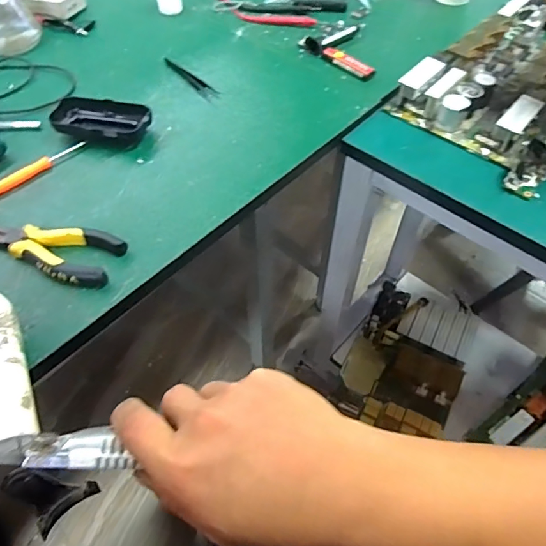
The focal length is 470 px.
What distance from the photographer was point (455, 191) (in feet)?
1.596

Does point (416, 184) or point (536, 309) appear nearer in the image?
point (416, 184)

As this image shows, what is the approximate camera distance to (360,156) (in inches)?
21.20

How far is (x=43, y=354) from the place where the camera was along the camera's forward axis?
0.369 meters

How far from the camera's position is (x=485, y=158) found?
511 mm

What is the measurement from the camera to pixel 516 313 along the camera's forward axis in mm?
1331

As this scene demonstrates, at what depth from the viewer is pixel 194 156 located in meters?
0.508

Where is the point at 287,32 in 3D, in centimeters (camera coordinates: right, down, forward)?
(2.0, -35.9, 67.5)

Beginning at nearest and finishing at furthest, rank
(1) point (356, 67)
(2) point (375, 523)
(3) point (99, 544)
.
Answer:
(2) point (375, 523), (1) point (356, 67), (3) point (99, 544)

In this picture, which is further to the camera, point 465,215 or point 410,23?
point 410,23

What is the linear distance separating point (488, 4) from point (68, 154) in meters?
0.685

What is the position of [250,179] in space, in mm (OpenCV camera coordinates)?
(-24, -100, 482)

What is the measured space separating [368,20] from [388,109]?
0.225 metres

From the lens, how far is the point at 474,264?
54.13 inches

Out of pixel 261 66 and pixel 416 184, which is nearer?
pixel 416 184

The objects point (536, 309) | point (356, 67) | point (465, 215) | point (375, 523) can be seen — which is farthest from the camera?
point (536, 309)

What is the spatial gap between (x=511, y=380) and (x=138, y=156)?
879 millimetres

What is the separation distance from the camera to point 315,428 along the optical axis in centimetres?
23.7

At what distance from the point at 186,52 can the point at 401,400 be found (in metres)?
0.739

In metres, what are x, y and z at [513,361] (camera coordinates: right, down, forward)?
(0.511, 0.182, 1.012)

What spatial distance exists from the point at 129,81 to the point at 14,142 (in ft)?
0.546

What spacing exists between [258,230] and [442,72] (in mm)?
339

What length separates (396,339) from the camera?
3.329ft
